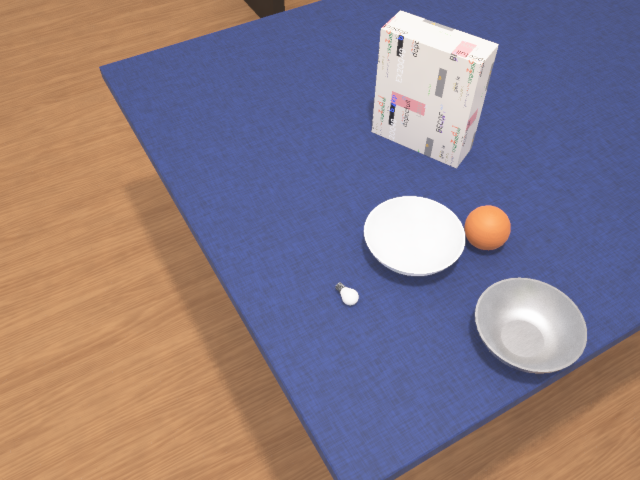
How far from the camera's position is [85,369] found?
1.492 meters

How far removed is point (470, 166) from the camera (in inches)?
41.54

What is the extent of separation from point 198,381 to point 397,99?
0.836m

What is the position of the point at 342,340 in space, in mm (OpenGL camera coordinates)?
(30, -136, -840)

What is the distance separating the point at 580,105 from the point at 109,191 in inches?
52.38

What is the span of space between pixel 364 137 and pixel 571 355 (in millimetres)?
512

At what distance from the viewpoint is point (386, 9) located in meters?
1.369

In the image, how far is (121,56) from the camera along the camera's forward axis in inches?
90.79

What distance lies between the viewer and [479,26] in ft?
4.356

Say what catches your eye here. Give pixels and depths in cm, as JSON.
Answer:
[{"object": "box", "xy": [431, 86], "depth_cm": 96.7}]

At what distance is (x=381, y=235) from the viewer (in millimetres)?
942

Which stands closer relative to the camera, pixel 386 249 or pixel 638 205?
pixel 386 249

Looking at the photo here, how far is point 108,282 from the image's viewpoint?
5.429 feet

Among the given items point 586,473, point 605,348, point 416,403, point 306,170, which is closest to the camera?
point 416,403

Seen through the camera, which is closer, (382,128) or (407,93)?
(407,93)

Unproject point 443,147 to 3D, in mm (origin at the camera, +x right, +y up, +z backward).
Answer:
(207, 155, -1036)

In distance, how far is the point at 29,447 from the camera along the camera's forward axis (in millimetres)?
1371

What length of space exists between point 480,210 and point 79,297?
114.0 cm
